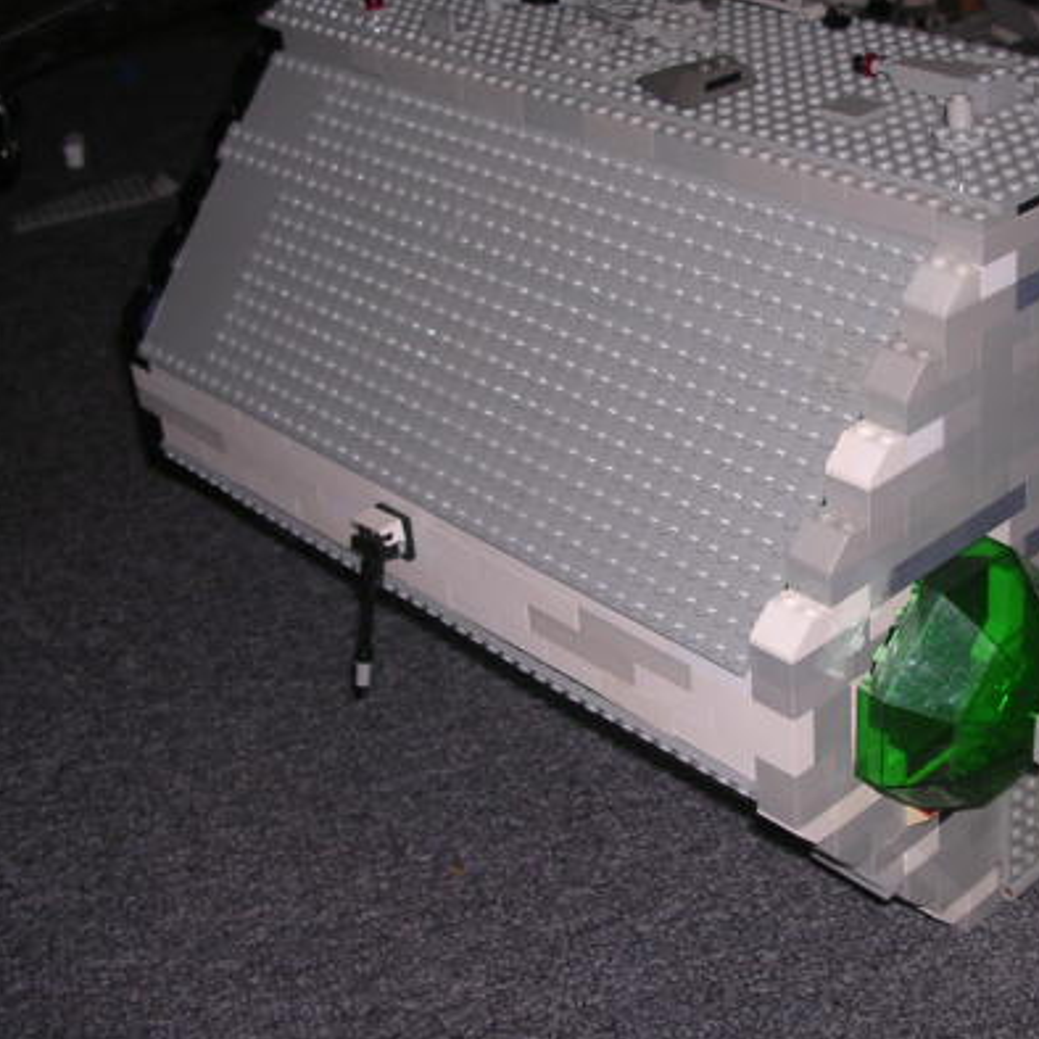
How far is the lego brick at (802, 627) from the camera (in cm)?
50.6
